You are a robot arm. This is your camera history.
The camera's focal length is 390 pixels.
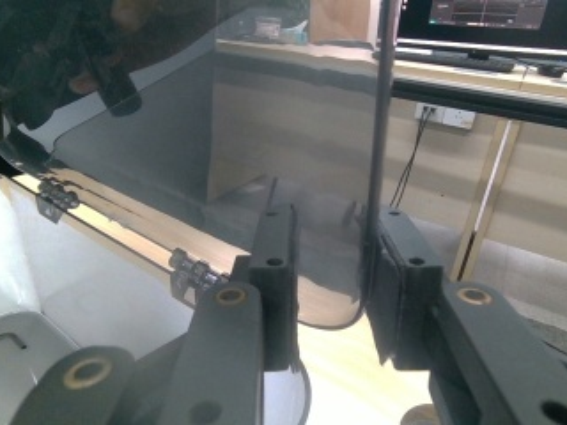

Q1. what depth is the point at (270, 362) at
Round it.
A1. 8cm

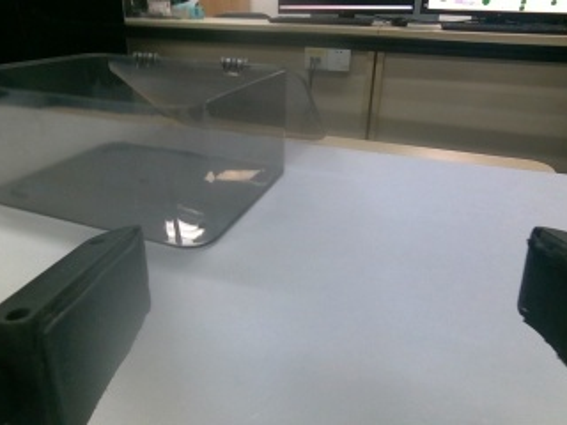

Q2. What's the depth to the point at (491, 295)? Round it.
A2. 22cm

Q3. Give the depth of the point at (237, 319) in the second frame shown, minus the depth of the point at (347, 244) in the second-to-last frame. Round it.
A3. 11cm

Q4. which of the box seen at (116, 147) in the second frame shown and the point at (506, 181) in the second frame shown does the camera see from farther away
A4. the point at (506, 181) in the second frame shown

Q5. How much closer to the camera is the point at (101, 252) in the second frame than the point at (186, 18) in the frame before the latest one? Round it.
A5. 4cm

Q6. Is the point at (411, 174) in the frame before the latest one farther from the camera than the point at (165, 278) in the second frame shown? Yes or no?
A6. yes

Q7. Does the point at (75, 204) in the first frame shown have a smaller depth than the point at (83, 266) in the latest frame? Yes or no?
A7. no

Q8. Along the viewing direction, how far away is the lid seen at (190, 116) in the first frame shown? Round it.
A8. 14cm

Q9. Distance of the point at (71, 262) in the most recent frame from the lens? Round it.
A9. 7cm

